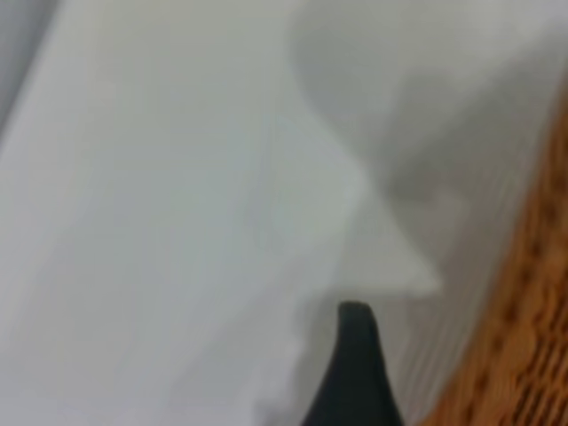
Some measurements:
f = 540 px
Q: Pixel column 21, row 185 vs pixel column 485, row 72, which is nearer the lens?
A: pixel column 485, row 72
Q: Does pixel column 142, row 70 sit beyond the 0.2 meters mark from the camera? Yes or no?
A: yes
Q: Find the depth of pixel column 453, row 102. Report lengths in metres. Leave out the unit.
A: 0.295
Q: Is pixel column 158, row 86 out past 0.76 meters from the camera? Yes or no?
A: no
